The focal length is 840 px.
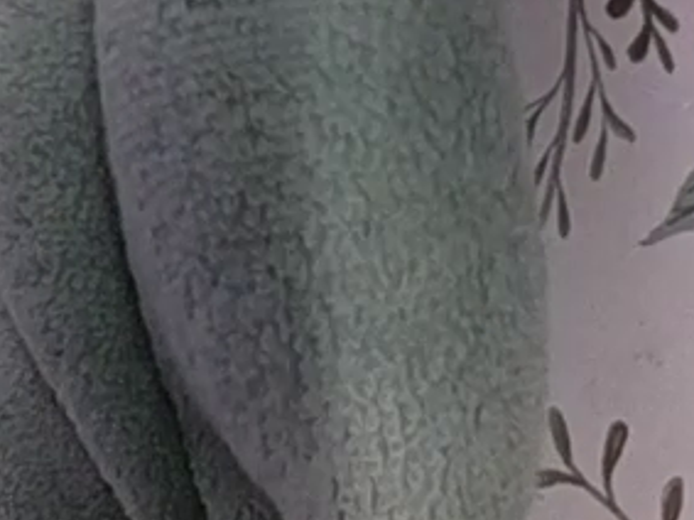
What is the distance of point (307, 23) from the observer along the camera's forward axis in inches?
2.97

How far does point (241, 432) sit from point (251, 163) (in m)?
0.027

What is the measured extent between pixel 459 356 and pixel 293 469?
1.9 cm

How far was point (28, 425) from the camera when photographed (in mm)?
123

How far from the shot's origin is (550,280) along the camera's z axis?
11.2 centimetres

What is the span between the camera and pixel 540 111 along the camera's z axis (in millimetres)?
114

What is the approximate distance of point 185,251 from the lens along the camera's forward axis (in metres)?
0.081

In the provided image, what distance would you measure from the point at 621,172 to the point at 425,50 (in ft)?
0.151

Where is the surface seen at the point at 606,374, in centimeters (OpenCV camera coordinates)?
(3.5, 1.6, 10.9)

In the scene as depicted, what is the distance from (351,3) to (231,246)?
0.084ft

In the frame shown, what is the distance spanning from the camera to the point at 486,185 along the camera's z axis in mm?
80

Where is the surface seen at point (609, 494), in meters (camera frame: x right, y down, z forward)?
(0.035, 0.033, 0.108)

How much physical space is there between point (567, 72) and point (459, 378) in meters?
0.055

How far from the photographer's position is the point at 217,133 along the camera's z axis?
0.078 m

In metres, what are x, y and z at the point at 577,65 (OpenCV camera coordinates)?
(0.033, -0.027, 0.113)

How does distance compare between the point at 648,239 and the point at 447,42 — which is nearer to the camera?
the point at 447,42

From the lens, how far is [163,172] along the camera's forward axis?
81mm

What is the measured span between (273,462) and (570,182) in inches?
2.28

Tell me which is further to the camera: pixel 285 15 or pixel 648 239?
pixel 648 239

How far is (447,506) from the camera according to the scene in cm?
7.6

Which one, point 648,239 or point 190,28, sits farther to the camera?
point 648,239
